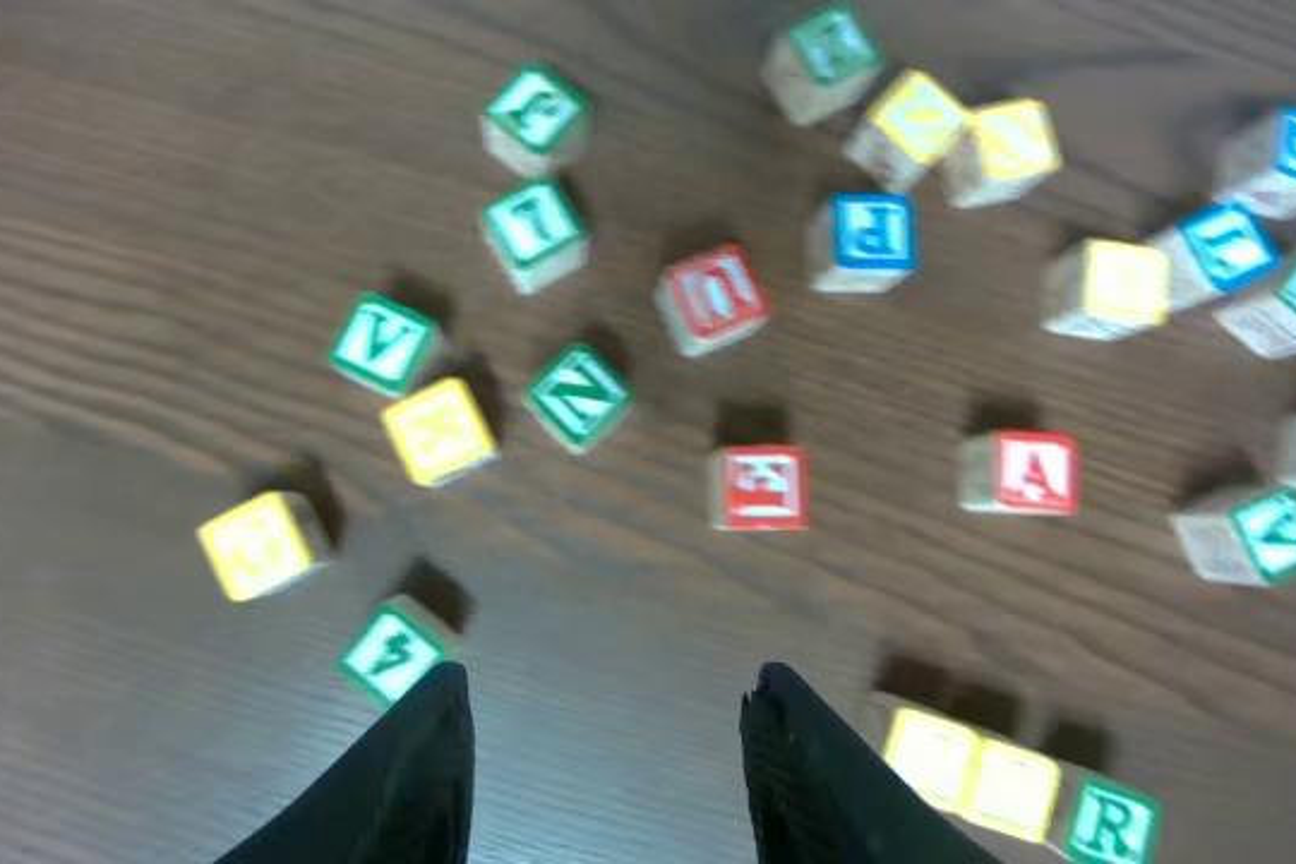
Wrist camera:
From the camera's view, is it untrue that the blue block located at <872, 214> is not to the right of the yellow-edged block located at <435, 423>?
Answer:
yes
Seen from the camera, which direction should I sweep my arm to get from the blue block located at <872, 214> over to the yellow-edged block located at <435, 423>: left or right?
Answer:
left
